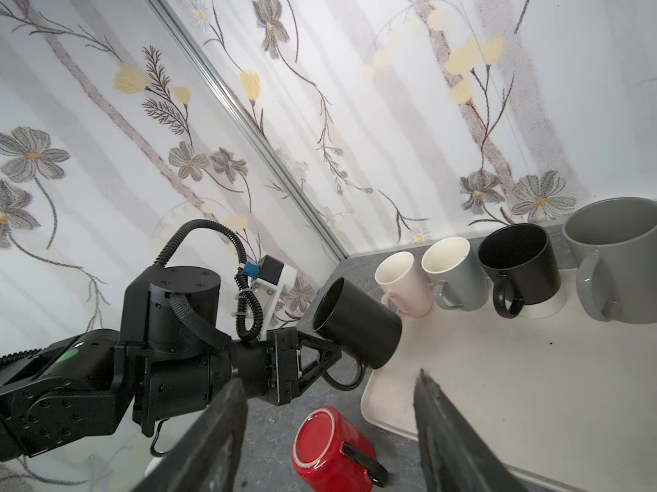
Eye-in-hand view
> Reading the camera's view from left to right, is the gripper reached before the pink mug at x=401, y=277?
yes
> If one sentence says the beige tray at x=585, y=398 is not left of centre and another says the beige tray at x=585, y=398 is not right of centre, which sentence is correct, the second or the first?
the first
